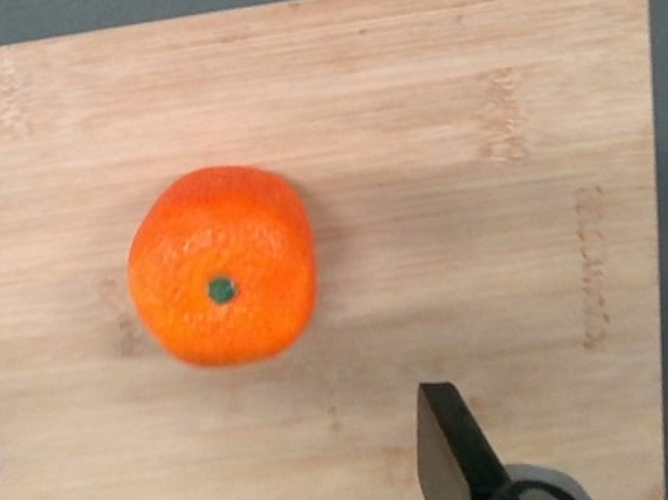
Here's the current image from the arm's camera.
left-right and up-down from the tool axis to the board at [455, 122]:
0.09 meters to the right, then 0.07 meters up
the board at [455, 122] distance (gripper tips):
0.16 meters
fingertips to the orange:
0.07 meters
